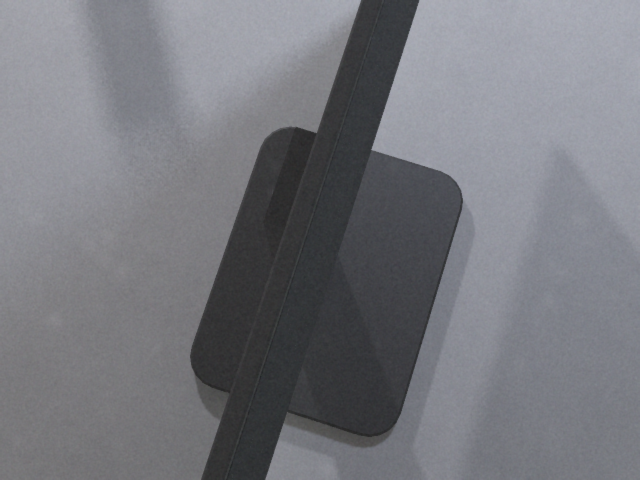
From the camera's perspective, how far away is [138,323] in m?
0.810

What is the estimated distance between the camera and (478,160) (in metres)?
0.838

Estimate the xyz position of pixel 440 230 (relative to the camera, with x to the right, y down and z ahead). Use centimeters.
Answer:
(9.6, -0.8, 81.6)

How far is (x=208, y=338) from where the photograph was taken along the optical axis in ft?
2.619

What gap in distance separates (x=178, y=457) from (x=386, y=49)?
0.395 meters

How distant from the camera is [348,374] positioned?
31.21 inches

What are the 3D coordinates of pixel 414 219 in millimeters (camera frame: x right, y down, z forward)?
(75, -16, 818)

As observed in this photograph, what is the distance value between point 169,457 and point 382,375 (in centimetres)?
17.6

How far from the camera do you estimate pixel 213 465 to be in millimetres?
368

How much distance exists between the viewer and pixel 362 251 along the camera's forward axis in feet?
2.666

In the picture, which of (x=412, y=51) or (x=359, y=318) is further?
(x=412, y=51)

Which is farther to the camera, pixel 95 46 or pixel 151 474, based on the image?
pixel 95 46

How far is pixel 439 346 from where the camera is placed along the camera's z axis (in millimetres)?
807

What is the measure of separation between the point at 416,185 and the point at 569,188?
0.126 m

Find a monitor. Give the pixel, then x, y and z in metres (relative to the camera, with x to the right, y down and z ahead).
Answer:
(364, 279), at (0.035, 0.031, 0.808)

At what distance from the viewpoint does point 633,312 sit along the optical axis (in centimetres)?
81.3

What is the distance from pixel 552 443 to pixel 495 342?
88 mm
